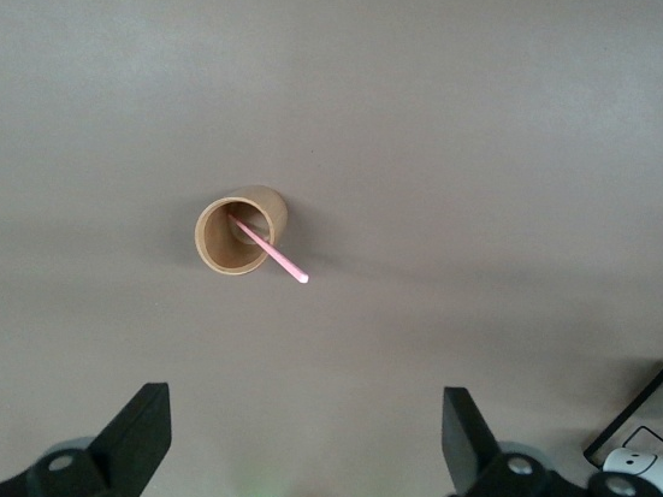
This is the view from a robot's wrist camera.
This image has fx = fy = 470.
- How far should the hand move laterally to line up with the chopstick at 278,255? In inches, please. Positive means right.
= -1.8
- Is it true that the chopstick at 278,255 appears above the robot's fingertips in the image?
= yes
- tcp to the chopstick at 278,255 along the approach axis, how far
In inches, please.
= 10.8
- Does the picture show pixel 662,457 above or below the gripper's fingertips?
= below
